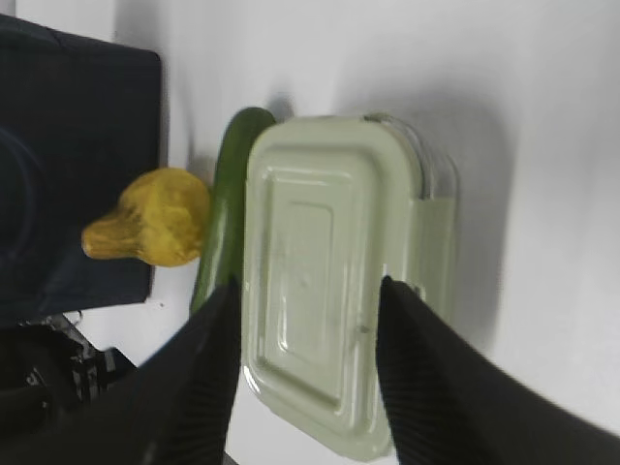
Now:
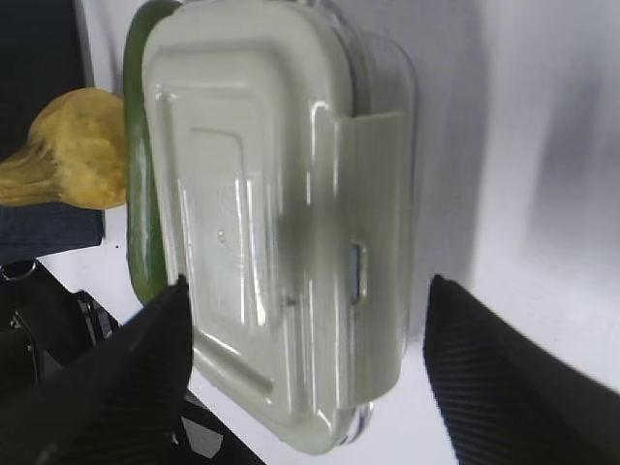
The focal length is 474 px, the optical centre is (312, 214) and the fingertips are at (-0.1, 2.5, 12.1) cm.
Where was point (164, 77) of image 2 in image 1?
[273, 164]
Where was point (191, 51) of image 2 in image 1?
[299, 148]
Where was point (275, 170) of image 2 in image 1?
[361, 233]
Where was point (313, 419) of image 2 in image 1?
[373, 429]
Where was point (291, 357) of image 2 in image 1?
[358, 376]
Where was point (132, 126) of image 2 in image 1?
[218, 199]
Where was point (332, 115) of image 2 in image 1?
[409, 197]
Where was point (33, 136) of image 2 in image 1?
[124, 202]
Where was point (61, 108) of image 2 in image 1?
[152, 181]
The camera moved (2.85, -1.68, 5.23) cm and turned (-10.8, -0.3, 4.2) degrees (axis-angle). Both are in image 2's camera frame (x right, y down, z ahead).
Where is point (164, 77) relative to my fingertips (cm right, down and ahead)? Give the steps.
Match in image 1: (273, 164)
Lens distortion: small
Corrected for the turn = (273, 164) rotated by (10.8, 0.3, -4.2) degrees = (267, 74)
Shift in x = 267 − 164 = 103 px
Pixels from centre = 267 − 312 = -45 px
Depth = (focal length × move right − pixels from centre × move ahead) / shift = (474 × 2.85 − (-45) × 5.23) / 103 = (1350.9 − (-235.35)) / 103 = 1586.25 / 103 = 15.4 cm
Right of the camera = (x − centre x) × depth / focal length = (164 − 312) × 15.4 / 474 = -4.8 cm
Down from the camera = (y − centre y) × depth / focal length = (77 − 214) × 15.4 / 474 = -4.5 cm
From the fingertips = (right, down, depth) − fingertips = (-4.8, -4.5, 15.4) − (-0.1, 2.5, 12.1) = (-4.7, -7.0, 3.3) cm
Between the fingers? no
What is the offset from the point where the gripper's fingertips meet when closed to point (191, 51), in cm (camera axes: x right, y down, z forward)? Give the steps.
Match in image 1: (299, 148)
Lens distortion: small
Corrected for the turn = (299, 148) rotated by (10.8, 0.3, -4.2) degrees = (293, 55)
Shift in x = 293 − 191 = 102 px
Pixels from centre = 293 − 312 = -19 px
Depth = (focal length × move right − pixels from centre × move ahead) / shift = (474 × 2.85 − (-19) × 5.23) / 102 = (1350.9 − (-99.37)) / 102 = 1450.27 / 102 = 14.2 cm
Right of the camera = (x − centre x) × depth / focal length = (191 − 312) × 14.2 / 474 = -3.6 cm
Down from the camera = (y − centre y) × depth / focal length = (51 − 214) × 14.2 / 474 = -4.9 cm
From the fingertips = (right, down, depth) − fingertips = (-3.6, -4.9, 14.2) − (-0.1, 2.5, 12.1) = (-3.5, -7.4, 2.1) cm
Between the fingers? no
